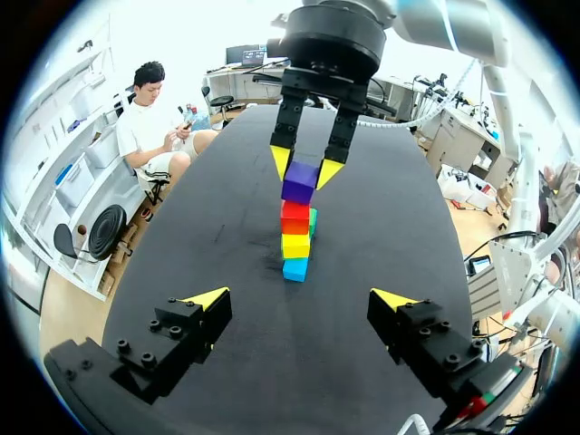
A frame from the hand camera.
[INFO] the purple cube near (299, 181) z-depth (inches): 7.2
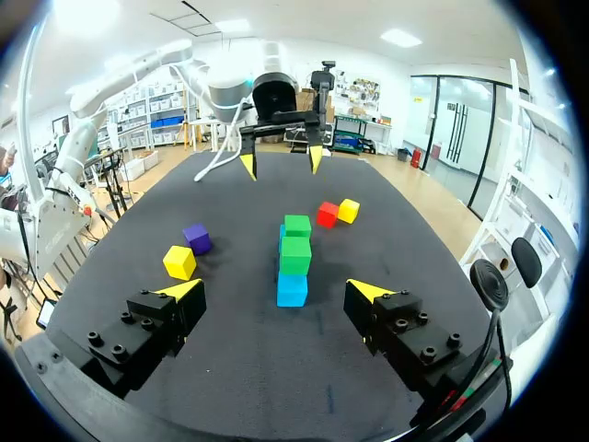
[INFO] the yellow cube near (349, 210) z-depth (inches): 13.2
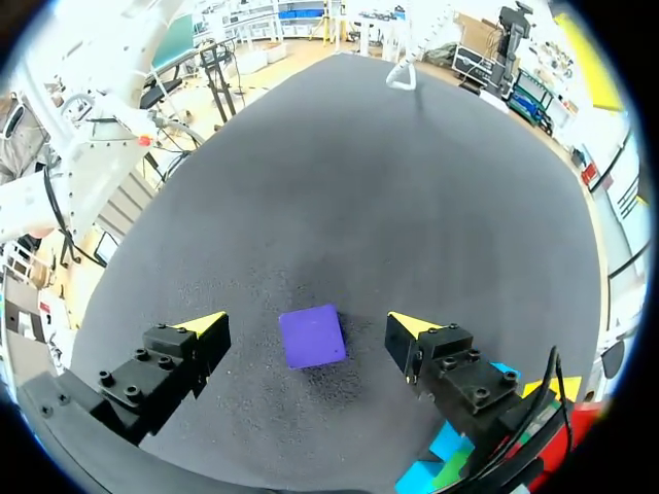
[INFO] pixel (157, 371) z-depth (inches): 1.8
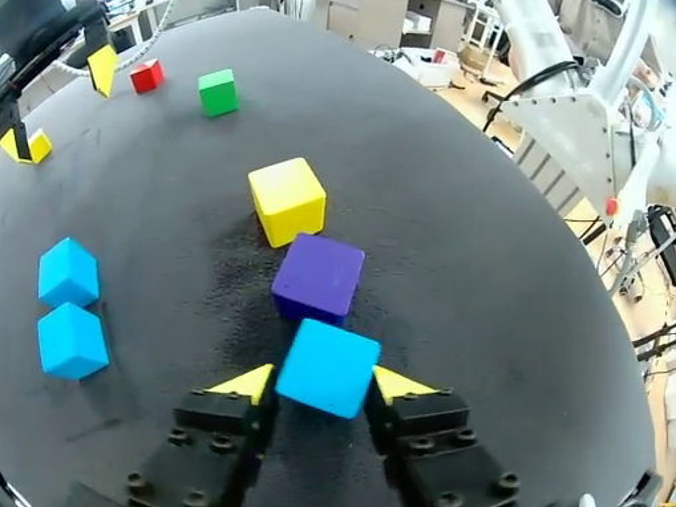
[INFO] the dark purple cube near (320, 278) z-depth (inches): 4.3
